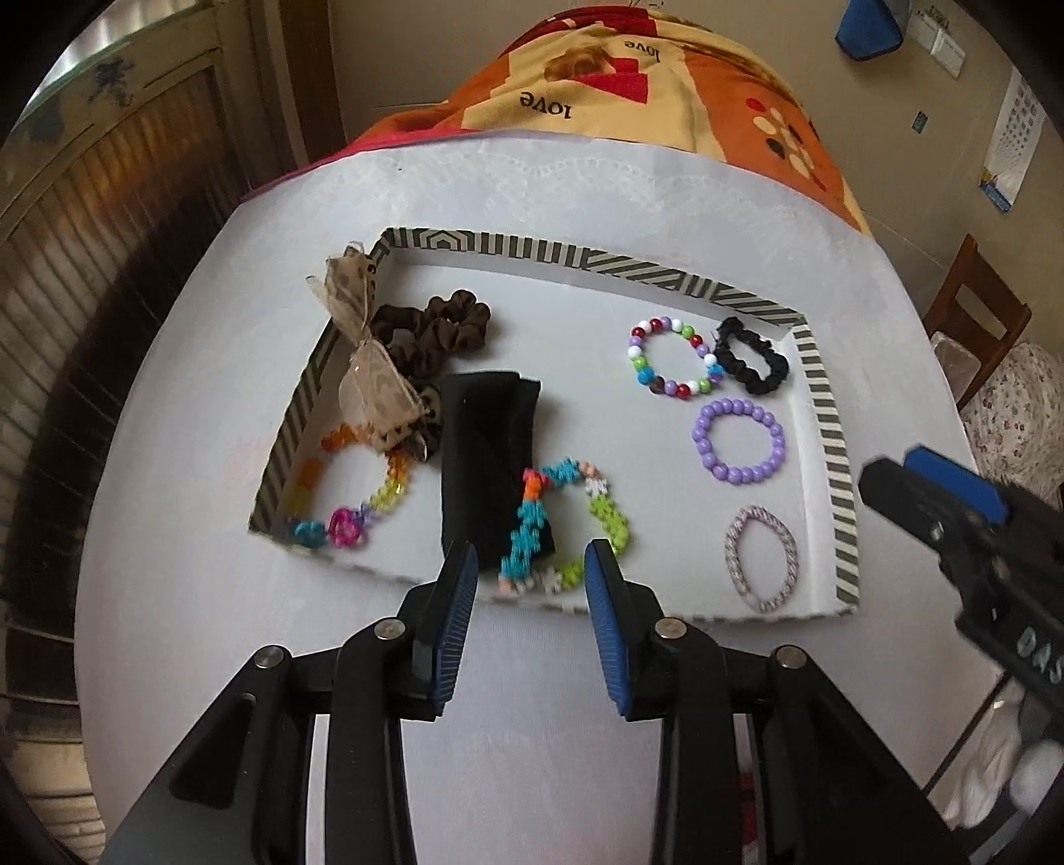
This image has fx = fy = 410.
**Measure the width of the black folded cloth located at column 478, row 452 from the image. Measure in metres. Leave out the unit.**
0.040

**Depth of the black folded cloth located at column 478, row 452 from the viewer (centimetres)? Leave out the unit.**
18.8

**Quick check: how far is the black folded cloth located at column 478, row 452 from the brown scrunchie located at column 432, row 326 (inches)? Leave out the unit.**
3.8

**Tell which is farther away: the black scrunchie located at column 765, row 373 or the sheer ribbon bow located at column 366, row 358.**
black scrunchie

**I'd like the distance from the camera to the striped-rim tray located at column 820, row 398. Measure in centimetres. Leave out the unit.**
23.6

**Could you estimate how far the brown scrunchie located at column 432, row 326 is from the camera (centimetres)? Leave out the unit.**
23.5

